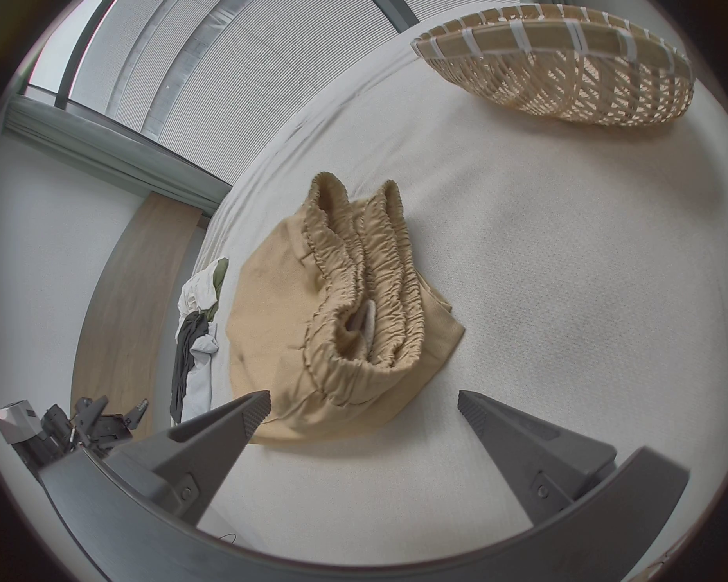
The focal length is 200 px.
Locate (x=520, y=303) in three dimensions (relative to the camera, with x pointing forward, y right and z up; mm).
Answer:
(88, 80, -6)

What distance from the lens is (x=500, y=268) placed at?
0.323 ft

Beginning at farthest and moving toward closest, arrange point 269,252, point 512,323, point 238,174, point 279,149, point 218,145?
point 238,174 > point 218,145 > point 279,149 > point 269,252 > point 512,323

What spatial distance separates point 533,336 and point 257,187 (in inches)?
25.91

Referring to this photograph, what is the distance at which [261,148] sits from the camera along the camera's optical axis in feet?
3.127

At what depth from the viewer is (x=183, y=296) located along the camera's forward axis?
1.621 feet

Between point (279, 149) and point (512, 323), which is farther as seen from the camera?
point (279, 149)

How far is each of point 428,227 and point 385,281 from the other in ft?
0.193

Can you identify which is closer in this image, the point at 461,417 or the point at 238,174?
the point at 461,417

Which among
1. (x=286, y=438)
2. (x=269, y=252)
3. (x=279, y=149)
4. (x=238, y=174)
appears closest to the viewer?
(x=286, y=438)

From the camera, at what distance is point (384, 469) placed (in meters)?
0.105

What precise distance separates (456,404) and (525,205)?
0.120 metres

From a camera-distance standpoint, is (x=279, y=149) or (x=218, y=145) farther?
(x=218, y=145)

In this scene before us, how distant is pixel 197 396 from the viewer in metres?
0.332

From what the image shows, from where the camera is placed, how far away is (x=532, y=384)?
7.5 cm

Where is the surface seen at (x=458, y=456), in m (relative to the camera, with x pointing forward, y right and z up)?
(0.084, 0.051, -0.090)

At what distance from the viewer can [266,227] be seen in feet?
1.130

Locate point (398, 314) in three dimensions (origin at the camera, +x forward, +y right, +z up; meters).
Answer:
(0.100, 0.017, -0.012)

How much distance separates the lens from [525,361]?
0.080 meters

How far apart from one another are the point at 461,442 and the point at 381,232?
12.7 centimetres

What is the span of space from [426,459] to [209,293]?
21.97 inches

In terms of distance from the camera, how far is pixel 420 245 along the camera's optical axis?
13.7cm

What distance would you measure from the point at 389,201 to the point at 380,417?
13.5 centimetres
